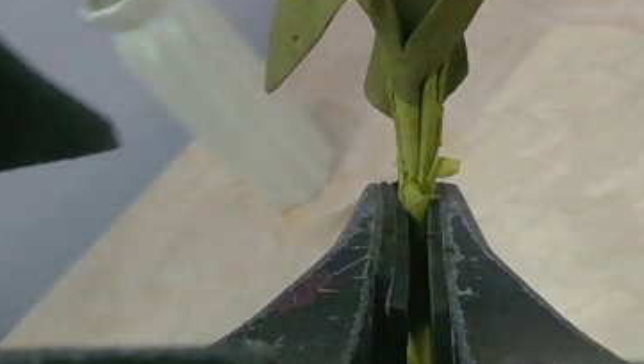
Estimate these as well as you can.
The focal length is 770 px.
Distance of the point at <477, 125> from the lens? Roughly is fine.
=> 633mm.
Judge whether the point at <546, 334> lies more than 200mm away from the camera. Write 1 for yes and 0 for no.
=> 0
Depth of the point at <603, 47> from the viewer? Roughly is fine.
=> 603mm.
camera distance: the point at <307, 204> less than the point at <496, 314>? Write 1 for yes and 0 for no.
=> 0
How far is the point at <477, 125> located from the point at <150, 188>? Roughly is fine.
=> 373mm.
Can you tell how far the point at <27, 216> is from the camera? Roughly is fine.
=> 856mm.
